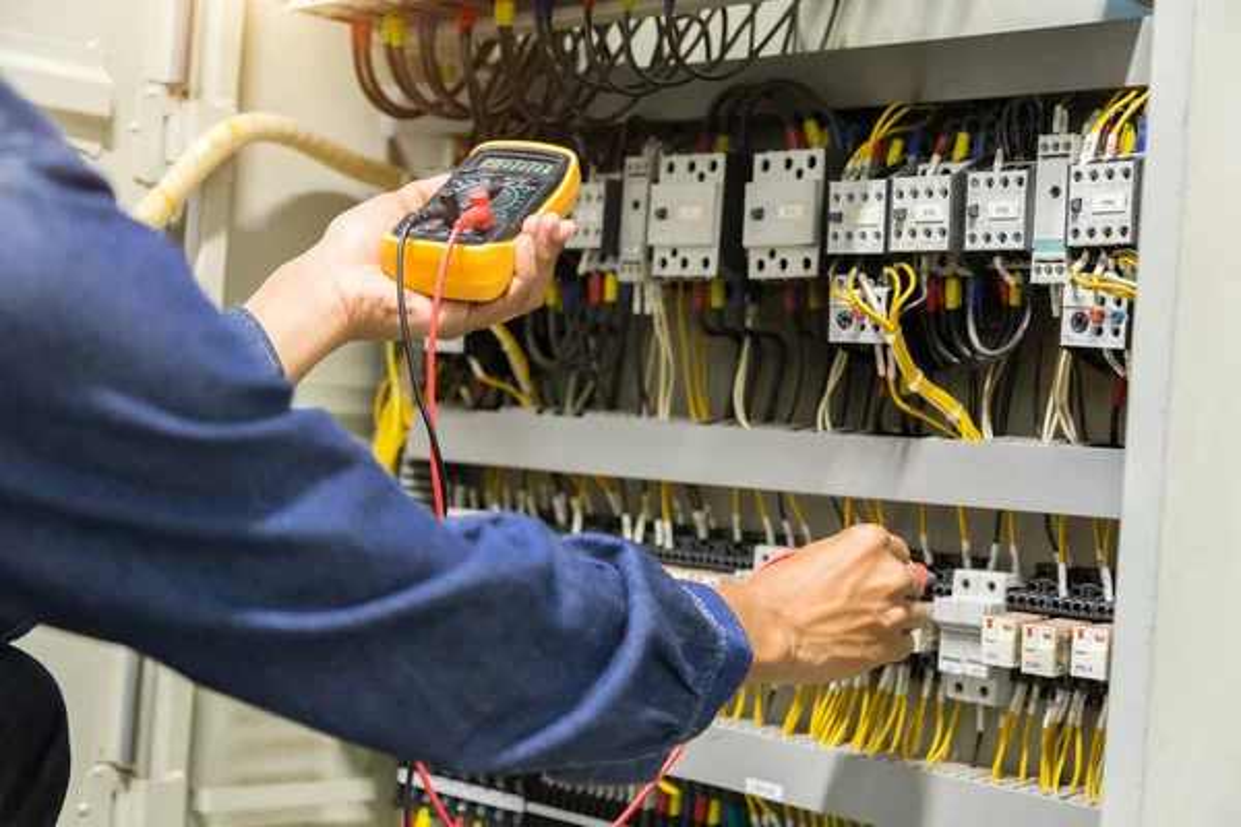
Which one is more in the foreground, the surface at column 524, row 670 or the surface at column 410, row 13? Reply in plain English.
The surface at column 524, row 670, I think.
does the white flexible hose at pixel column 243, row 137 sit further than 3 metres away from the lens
no
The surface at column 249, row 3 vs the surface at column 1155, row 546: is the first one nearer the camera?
no
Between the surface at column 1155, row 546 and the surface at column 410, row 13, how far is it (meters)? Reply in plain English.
The distance is about 0.91 metres.
